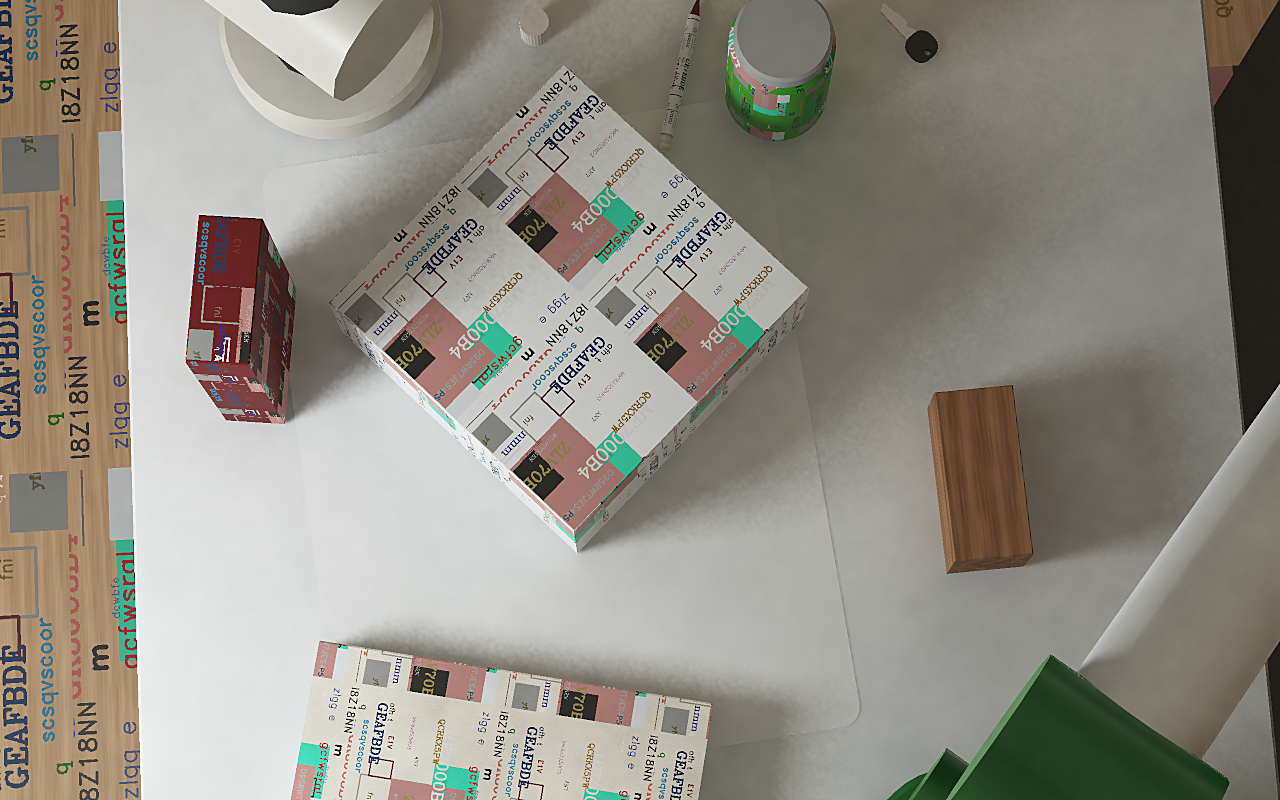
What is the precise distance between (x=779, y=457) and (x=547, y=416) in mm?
166

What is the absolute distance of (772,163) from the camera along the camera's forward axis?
6.669ft

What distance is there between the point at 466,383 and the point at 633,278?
0.12 meters

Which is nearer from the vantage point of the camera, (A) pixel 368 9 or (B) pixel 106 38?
(A) pixel 368 9

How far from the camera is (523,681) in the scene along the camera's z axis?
193.4cm

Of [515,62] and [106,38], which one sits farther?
[106,38]

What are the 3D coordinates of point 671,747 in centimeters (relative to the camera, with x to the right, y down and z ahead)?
(1.9, 20.9, 192.6)

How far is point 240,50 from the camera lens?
201.2 cm

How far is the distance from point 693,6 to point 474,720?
1.573 feet

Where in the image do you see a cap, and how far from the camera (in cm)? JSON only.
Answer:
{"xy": [534, 27], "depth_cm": 202.7}

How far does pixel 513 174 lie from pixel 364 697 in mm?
329

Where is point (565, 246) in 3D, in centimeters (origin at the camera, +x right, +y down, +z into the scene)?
(-4.5, -9.3, 193.6)

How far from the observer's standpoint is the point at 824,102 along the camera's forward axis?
201.2 cm

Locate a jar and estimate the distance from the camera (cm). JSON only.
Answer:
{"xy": [779, 67], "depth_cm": 191.2}

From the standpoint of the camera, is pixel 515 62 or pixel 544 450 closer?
pixel 544 450

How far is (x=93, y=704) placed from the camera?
271.5cm

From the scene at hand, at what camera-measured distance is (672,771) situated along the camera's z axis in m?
1.92

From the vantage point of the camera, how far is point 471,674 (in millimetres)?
1935

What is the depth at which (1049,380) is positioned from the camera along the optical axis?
2005mm
